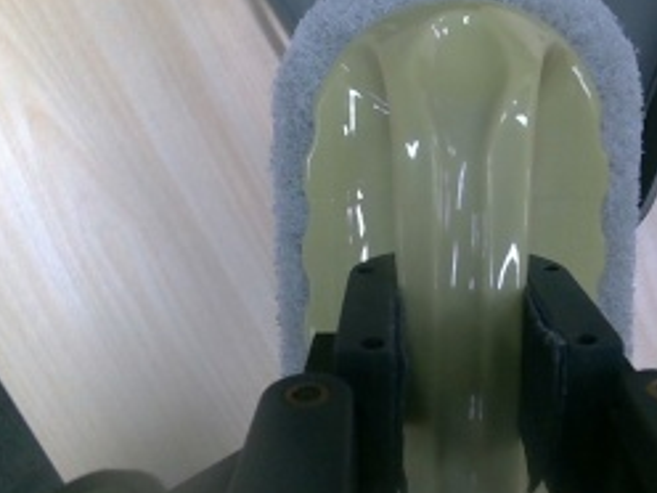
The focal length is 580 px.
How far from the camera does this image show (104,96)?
0.792 feet

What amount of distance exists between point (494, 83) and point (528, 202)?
0.019 meters

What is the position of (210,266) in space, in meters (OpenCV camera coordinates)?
(-0.047, 0.008, 0.243)

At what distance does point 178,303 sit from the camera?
0.806ft

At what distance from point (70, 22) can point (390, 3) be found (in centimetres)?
18.1

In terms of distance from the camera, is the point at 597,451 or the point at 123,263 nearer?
the point at 597,451

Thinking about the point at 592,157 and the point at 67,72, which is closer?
the point at 592,157

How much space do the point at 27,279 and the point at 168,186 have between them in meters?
0.071

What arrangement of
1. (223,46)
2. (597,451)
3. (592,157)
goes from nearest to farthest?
(597,451)
(592,157)
(223,46)

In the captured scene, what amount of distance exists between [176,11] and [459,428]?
20.5 centimetres

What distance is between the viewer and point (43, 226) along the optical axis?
0.820 ft

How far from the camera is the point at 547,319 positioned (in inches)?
3.14

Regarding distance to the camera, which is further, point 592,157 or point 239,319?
point 239,319

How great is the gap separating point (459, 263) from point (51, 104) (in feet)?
0.693

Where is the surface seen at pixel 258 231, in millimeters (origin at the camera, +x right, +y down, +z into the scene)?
(-27, -6, 239)

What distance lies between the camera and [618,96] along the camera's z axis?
0.102 m

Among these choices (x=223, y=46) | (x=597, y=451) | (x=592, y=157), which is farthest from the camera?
(x=223, y=46)

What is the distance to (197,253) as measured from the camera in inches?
9.56

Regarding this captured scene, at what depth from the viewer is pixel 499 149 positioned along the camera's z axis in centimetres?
8.7

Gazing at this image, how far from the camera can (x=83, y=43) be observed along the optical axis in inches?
9.48

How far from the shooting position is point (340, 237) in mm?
111

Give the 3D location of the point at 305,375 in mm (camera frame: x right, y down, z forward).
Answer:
(-3, 17, 76)

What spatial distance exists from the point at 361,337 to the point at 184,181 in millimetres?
178
